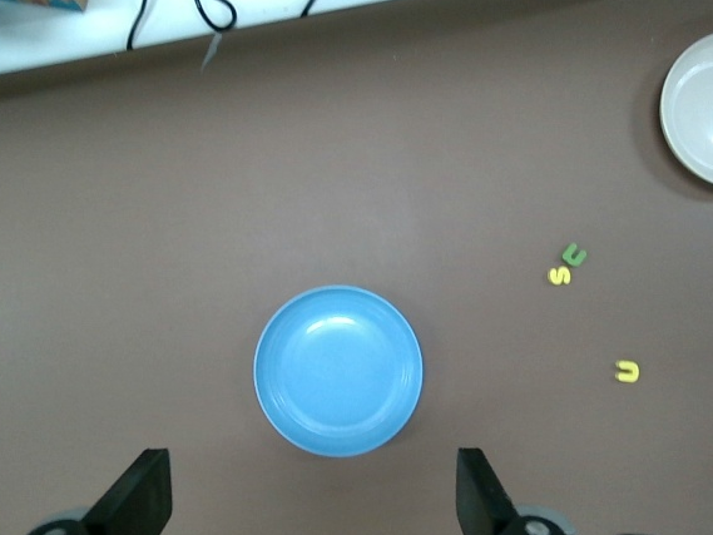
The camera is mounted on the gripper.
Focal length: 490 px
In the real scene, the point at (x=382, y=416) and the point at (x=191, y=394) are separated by 23.4cm, point to point.
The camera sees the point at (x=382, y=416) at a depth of 57.3cm.
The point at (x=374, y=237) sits 60.3cm from the camera.
